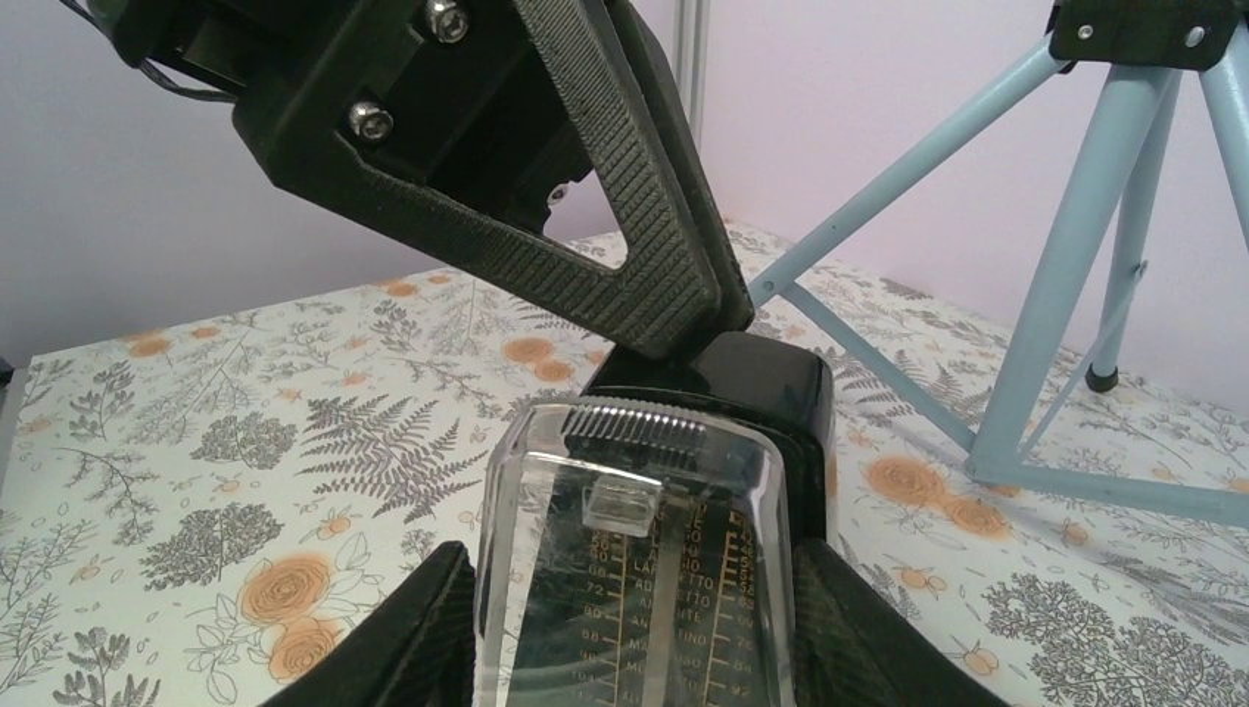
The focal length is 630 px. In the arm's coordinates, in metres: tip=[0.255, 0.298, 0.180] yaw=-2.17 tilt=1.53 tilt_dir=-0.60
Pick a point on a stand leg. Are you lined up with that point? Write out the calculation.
Stand leg: pixel (1133, 89)
Spot straight below the gripper: (640, 584)
Gap right in the picture ≈ 0.174 m
Gap up in the picture ≈ 0.183 m
Picture right, in the arm's axes = (cos(yaw), sin(yaw)) = (cos(-2.17), sin(-2.17)) = (-0.564, -0.826)
Picture up, in the arm's axes = (-sin(yaw), cos(yaw)) = (0.826, -0.564)
Move = gap right × picture right + gap up × picture up = 0.174 × (-0.564, -0.826) + 0.183 × (0.826, -0.564) = (0.053, -0.247) m
Goal = tip + move = (0.255, 0.298) + (0.053, -0.247) = (0.308, 0.051) m
Length of the move = √(0.053² + (-0.247)²) = 0.253 m
Lined up (within 0.02 m)? 0.253 ≥ 0.02, so no
